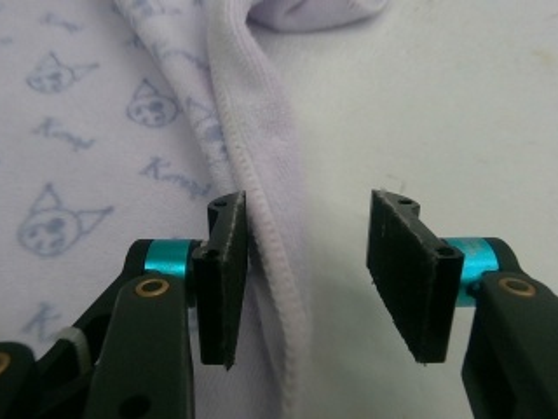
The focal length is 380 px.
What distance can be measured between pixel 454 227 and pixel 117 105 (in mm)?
141

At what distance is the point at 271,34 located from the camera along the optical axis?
7.01 inches

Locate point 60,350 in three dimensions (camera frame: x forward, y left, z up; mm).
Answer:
(60, 35, -23)

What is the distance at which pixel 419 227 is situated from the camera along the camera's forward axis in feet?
0.264

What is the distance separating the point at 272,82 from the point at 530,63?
0.112m

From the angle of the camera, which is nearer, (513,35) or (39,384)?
(39,384)

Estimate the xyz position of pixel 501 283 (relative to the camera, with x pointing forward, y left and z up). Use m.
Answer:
(0.069, -0.040, -0.013)

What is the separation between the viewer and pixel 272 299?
0.318ft

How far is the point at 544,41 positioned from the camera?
172mm

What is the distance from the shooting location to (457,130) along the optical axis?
0.145 meters

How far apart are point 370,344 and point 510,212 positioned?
0.067 m

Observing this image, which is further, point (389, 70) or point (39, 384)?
point (389, 70)

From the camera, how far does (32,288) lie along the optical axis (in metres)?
0.121

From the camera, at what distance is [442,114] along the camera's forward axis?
0.490 ft

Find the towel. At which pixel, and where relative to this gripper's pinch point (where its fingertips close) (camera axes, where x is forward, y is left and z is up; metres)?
(250, 157), offset (0.013, 0.015, 0.025)

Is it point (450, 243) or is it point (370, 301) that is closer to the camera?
point (450, 243)

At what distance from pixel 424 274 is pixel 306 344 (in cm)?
3.5

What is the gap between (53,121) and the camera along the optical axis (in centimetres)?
15.6
